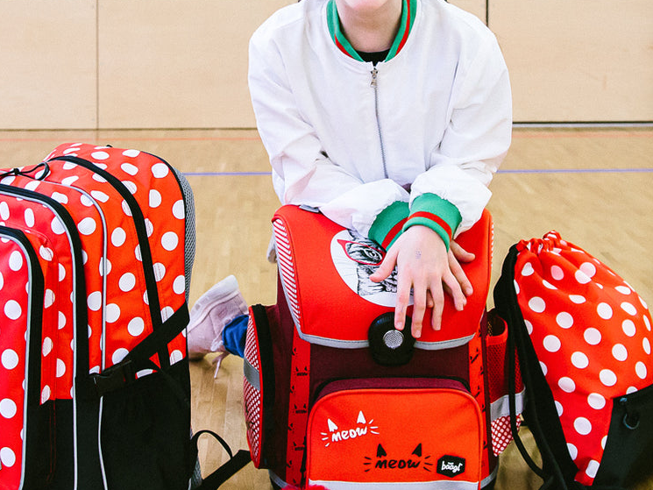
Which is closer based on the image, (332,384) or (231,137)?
(332,384)

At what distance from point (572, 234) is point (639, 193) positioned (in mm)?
793

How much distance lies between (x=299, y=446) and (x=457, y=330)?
266 millimetres

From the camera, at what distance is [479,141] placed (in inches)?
65.1

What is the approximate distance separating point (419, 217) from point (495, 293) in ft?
0.78

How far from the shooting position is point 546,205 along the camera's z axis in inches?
145

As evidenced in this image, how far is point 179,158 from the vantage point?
15.5 ft

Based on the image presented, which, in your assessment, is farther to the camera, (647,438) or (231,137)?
(231,137)

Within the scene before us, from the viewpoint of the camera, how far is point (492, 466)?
1602 mm

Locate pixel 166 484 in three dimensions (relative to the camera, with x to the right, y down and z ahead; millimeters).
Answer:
(-210, 312, 1464)

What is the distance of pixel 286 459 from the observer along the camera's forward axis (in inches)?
61.2

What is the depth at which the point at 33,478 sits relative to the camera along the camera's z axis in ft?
4.53

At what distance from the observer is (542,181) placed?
13.6 feet

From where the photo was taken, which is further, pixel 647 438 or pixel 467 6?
pixel 467 6

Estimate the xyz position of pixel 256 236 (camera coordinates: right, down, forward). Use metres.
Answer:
(-0.20, -0.03, 3.19)

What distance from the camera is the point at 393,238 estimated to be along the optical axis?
153 centimetres

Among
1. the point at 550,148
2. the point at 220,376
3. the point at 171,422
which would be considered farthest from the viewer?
the point at 550,148

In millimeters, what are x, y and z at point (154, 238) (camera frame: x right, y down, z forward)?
(-222, -8, 1435)

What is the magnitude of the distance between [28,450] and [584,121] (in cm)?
489

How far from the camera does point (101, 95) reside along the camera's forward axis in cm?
566

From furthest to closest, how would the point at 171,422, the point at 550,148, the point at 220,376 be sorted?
the point at 550,148 > the point at 220,376 > the point at 171,422

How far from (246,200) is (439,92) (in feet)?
7.02

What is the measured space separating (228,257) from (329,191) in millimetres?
1318
